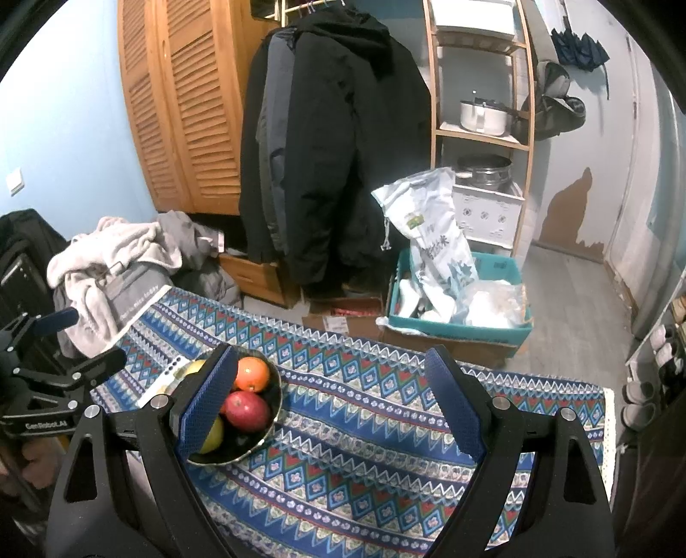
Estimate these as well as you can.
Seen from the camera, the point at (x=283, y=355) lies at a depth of 492mm.
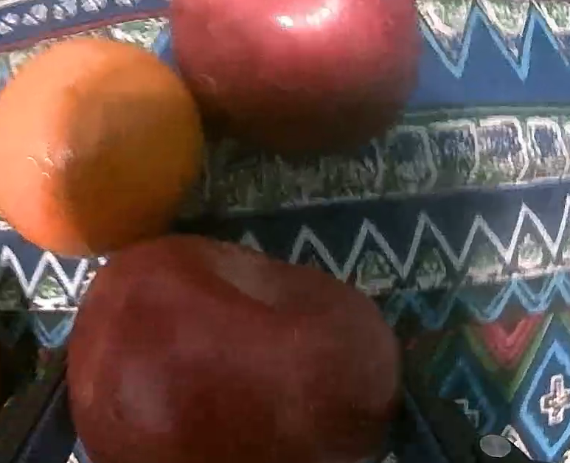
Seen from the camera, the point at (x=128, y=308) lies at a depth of 74mm.
